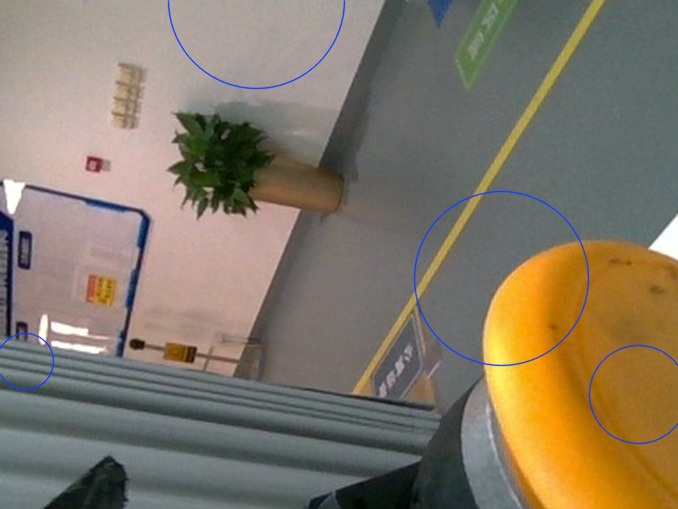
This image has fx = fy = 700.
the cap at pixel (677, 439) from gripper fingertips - 53 mm.
